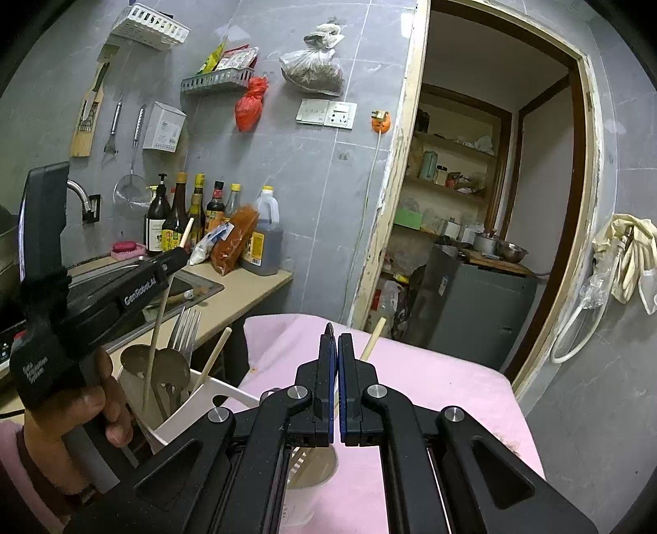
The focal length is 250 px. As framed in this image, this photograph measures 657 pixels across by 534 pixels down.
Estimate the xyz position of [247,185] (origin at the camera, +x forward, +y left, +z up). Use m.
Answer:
(0.747, 0.266, 0.297)

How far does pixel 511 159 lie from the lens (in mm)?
1397

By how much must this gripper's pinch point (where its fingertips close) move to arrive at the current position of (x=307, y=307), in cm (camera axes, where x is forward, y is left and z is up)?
(68.3, 7.5, -6.3)

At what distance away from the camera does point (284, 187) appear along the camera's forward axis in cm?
72.2

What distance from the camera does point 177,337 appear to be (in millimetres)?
181

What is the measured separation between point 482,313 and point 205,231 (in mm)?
1202

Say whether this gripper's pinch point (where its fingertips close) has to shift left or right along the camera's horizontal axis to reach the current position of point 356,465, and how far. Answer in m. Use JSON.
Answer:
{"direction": "right", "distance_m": 0.030}

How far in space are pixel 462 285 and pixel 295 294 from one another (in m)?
0.720

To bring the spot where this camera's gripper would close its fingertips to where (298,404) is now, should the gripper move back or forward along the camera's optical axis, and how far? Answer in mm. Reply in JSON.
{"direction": "back", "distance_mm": 56}

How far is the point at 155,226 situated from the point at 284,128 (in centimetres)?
49.2

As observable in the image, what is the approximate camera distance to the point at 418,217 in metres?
1.734

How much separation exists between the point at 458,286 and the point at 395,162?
64.1 cm

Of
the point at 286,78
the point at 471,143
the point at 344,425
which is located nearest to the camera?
the point at 344,425

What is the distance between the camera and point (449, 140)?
62.52 inches

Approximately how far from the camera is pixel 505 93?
124.9cm

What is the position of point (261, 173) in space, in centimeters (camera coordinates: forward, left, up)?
(72.7, 21.7, 32.6)

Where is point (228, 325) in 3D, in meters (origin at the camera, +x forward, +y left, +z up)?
(0.478, 0.206, -0.097)

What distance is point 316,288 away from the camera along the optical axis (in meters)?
0.787

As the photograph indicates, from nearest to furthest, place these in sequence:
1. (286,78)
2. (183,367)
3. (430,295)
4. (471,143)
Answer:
(183,367) → (286,78) → (430,295) → (471,143)

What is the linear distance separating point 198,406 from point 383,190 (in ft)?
2.164

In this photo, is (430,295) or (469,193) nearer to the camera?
(430,295)

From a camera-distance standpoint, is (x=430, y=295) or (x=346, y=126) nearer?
(x=346, y=126)

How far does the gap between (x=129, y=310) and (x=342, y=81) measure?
0.751 m

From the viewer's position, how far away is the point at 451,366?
0.437 m

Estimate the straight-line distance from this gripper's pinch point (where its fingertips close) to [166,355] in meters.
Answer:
0.139

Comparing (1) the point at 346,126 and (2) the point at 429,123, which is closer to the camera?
(1) the point at 346,126

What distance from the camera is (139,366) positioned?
15.3 centimetres
